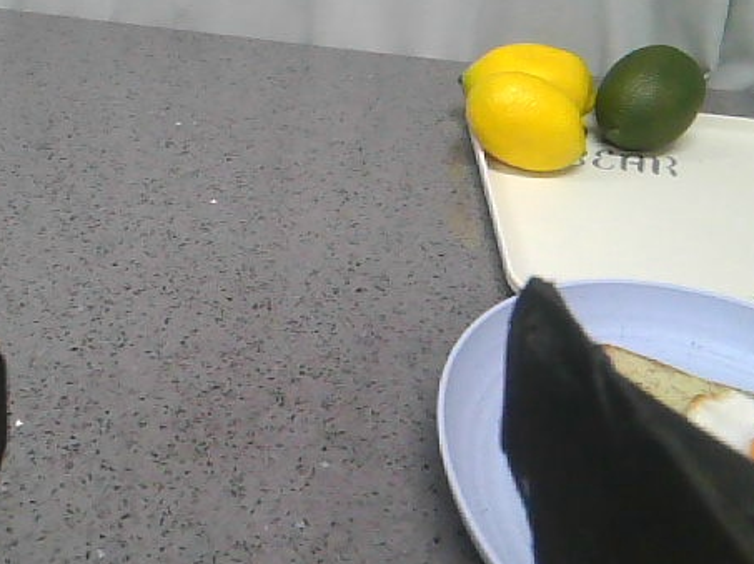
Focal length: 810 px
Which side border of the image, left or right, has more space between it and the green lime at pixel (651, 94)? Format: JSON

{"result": "left"}

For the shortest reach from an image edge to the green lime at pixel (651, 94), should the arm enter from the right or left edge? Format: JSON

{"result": "right"}

